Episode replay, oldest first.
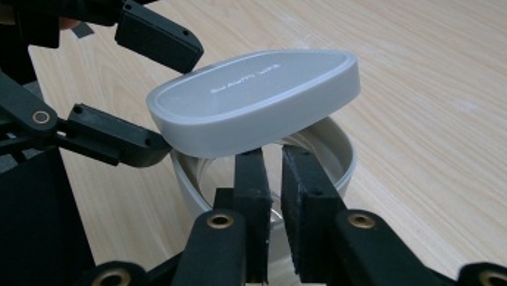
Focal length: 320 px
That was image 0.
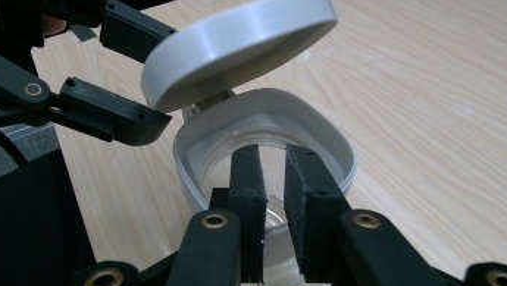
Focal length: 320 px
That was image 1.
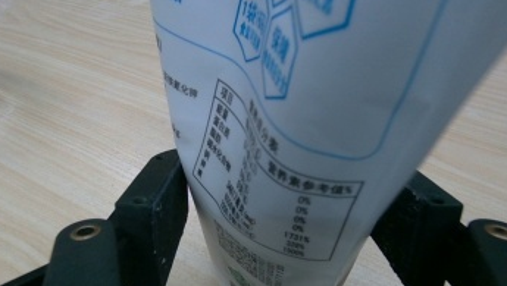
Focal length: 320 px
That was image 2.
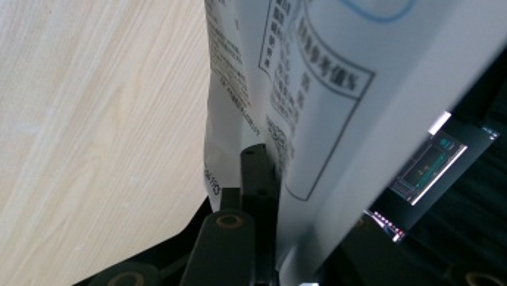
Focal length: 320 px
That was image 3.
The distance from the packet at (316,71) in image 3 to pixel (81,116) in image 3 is 25 cm.
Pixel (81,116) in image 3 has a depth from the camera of 25 cm.
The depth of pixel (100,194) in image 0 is 24 cm.
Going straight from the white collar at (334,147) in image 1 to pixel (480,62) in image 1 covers 31 cm.
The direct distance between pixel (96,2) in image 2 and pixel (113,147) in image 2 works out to 24 cm.
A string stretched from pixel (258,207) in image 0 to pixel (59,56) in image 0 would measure 38 cm.
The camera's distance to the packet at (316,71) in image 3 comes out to 5 cm.
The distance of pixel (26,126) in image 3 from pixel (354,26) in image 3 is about 24 cm.
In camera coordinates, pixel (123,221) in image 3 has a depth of 42 cm.
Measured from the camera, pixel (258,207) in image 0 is 8 cm away.
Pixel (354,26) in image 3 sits 5 cm from the camera.
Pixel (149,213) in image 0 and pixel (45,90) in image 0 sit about 20 cm from each other.
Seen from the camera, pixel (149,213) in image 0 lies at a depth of 23 cm.
